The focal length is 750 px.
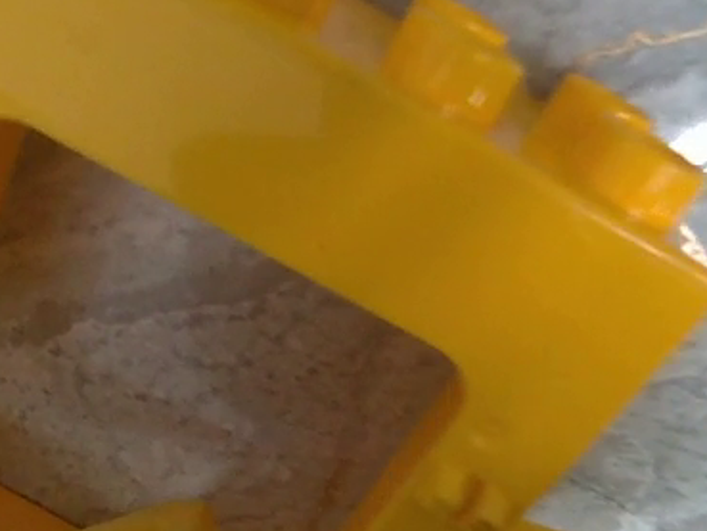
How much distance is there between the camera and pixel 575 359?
0.185ft

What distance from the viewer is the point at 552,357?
5.7 centimetres

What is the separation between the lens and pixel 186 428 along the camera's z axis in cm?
10.4

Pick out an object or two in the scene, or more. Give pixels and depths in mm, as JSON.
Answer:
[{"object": "yellow frame lego", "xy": [259, 104], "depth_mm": 51}]

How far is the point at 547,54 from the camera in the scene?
0.256 feet

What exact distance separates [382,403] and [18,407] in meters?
0.053

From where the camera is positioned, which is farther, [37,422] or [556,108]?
[37,422]

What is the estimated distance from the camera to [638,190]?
53mm

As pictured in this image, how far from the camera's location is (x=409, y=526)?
0.214 feet

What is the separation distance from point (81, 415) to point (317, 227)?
6.7 cm

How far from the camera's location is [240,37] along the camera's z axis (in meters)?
0.049

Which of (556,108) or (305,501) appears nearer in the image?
(556,108)

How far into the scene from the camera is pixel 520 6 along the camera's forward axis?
7.6cm

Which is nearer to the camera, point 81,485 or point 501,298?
point 501,298

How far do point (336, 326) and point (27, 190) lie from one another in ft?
0.139

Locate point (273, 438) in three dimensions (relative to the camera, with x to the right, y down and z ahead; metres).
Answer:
(-0.011, 0.024, 0.103)

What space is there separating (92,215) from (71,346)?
0.067 ft

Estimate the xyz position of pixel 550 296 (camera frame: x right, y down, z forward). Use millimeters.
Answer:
(14, 2, 54)
